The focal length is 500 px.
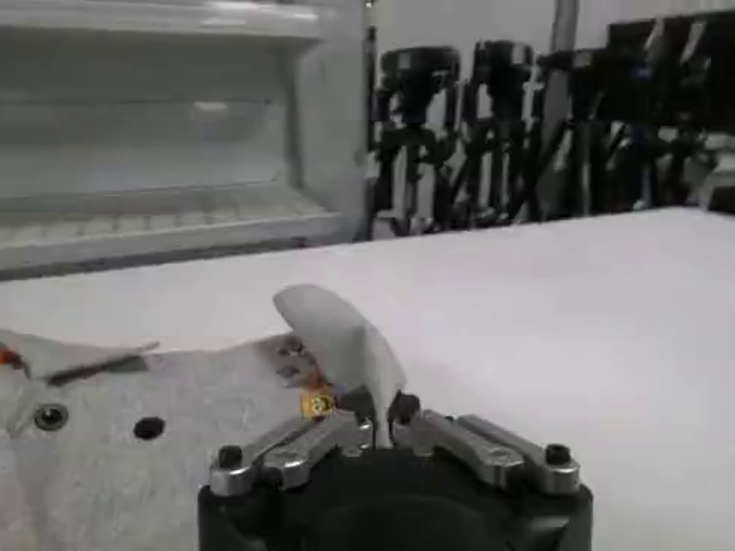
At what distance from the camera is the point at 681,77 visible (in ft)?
4.508

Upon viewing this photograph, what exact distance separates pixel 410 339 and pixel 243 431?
6.24 inches

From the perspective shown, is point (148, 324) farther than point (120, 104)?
No

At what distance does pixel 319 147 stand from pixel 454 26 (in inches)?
27.87

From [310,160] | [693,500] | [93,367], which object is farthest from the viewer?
[310,160]

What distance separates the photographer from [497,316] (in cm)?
41.1

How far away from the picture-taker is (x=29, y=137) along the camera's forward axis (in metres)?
1.042

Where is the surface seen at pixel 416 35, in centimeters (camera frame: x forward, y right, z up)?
(154.2, 15.1, 74.4)

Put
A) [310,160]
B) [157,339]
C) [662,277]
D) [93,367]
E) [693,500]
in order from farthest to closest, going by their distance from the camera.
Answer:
[310,160] > [662,277] > [157,339] > [93,367] > [693,500]

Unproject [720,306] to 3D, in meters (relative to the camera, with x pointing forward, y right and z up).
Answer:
(0.437, 0.306, -0.027)

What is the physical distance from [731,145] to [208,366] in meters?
2.014

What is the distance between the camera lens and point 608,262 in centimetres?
54.6

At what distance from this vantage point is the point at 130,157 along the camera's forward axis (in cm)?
113.4

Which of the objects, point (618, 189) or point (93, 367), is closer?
point (93, 367)

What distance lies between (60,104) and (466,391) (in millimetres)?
1130

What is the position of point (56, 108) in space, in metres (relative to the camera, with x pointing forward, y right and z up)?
(1.046, -0.678, 0.363)

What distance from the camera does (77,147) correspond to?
1085 millimetres

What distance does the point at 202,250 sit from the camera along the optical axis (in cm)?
95.9

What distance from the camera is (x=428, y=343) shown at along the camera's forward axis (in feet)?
1.203

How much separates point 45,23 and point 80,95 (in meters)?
0.372

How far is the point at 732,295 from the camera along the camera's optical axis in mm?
459

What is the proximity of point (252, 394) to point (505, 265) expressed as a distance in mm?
331
